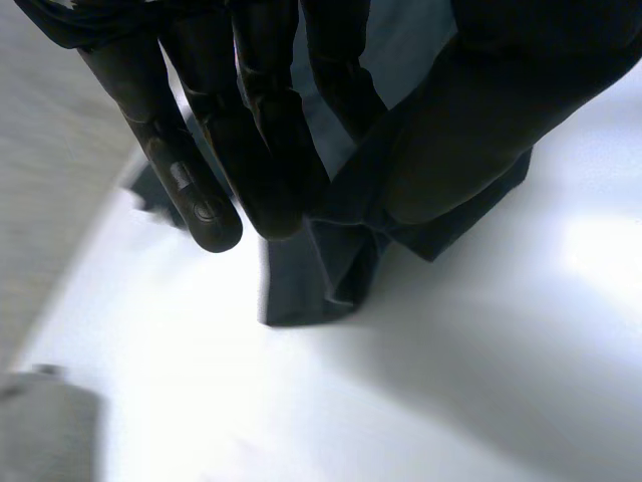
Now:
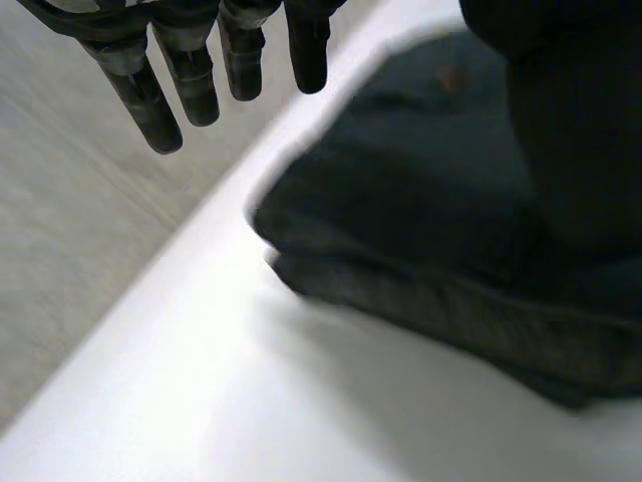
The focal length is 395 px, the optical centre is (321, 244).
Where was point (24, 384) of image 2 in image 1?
[42, 286]
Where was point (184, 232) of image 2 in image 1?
[137, 157]
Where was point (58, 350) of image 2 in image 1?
[61, 260]
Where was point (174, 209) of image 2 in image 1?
[124, 140]
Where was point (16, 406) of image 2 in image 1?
[41, 302]
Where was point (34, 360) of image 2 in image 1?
[45, 269]
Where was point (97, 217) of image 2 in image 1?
[65, 154]
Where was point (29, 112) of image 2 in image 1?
out of view
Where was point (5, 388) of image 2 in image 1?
[29, 290]
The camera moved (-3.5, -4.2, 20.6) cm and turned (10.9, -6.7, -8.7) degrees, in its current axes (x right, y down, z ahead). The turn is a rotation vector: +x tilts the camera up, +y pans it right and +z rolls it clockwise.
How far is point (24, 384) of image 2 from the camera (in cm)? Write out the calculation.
In image 1: (42, 286)
Lens distortion: small
Corrected for the turn = (42, 286) rotated by (-10.9, 6.7, 8.7) degrees = (91, 320)
Shift in x = 91 - 24 = 67 px
Pixels from centre = 91 - 321 = -230 px
Depth = (focal length × move right - pixels from centre × move ahead) / shift = (395 × (-3.5) - (-230) × 20.6) / 67 = (-1382.5 - (-4738)) / 67 = 3355.5 / 67 = 50.1 cm
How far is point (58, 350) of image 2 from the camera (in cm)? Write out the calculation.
In image 1: (61, 260)
Lens distortion: small
Corrected for the turn = (61, 260) rotated by (-10.9, 6.7, 8.7) degrees = (114, 298)
Shift in x = 114 - 58 = 56 px
Pixels from centre = 114 - 321 = -207 px
Depth = (focal length × move right - pixels from centre × move ahead) / shift = (395 × (-3.5) - (-207) × 20.6) / 56 = (-1382.5 - (-4264.2)) / 56 = 2881.7 / 56 = 51.5 cm
